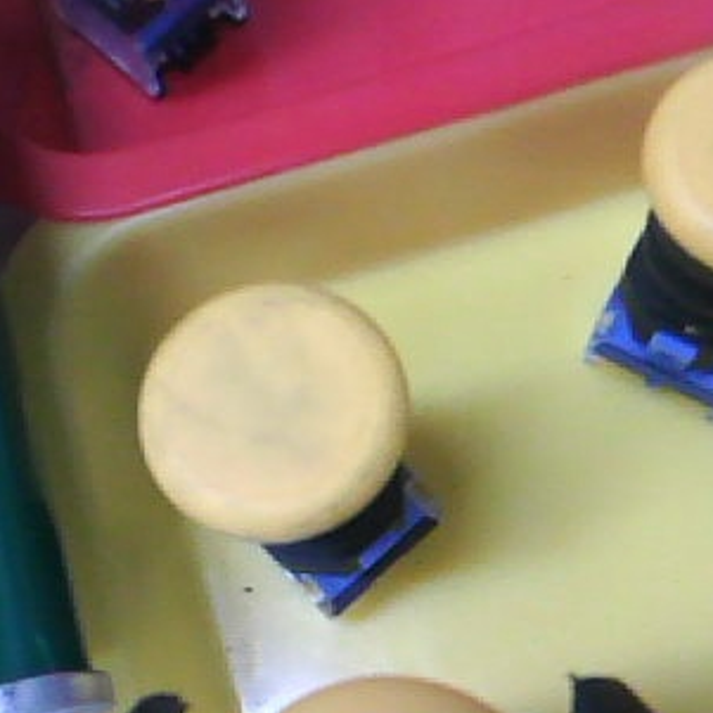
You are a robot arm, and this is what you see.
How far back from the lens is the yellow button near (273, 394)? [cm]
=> 16.1 cm
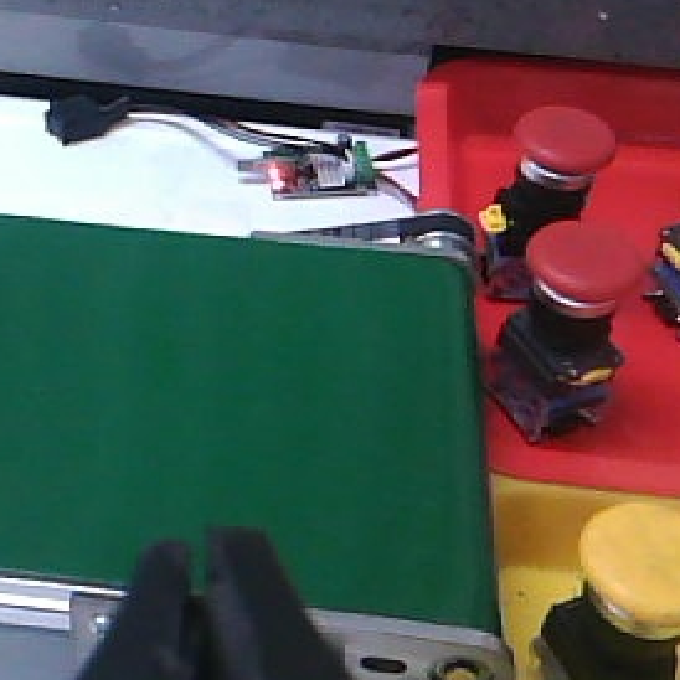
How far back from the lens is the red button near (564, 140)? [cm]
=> 45.3 cm
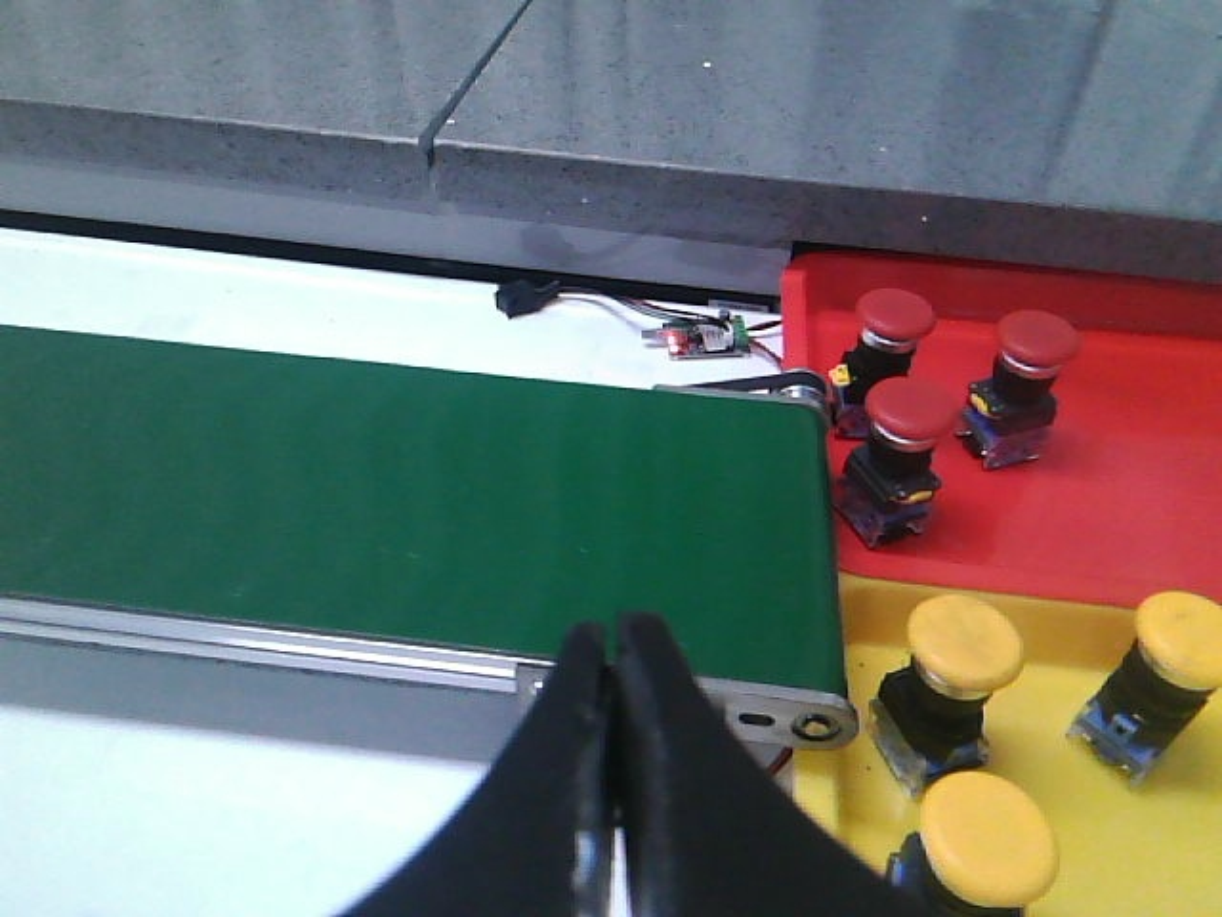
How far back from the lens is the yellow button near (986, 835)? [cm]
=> 26.3 cm
